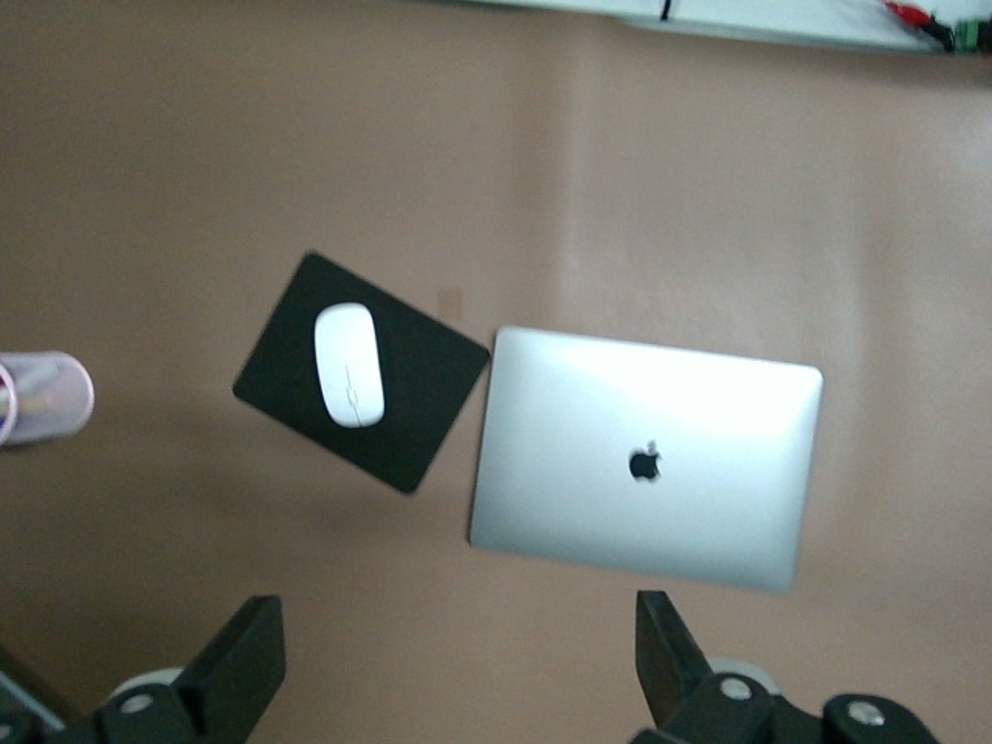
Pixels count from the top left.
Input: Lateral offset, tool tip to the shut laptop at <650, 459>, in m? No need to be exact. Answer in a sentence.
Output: The side-to-side move that centers the gripper on the shut laptop at <650, 459> is 0.15 m to the right.
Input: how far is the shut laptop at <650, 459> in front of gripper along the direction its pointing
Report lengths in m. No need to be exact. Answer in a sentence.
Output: Along where the gripper points, the separation between its tips and the shut laptop at <650, 459> is 0.39 m.
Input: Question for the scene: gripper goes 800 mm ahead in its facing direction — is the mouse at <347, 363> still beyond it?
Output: No
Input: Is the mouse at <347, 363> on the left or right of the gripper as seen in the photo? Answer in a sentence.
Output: With the gripper as reference, the mouse at <347, 363> sits to the left.
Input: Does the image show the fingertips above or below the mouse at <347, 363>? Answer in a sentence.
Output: The fingertips appear below the mouse at <347, 363> in the image.
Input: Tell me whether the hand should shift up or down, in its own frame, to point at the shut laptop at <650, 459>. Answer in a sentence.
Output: In the gripper's frame, the vertical direction toward the shut laptop at <650, 459> is down.
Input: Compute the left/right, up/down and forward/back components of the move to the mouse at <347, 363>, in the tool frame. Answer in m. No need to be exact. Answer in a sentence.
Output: The hand-frame displacement from the fingertips to the mouse at <347, 363> is 0.13 m to the left, 0.04 m up and 0.40 m forward.
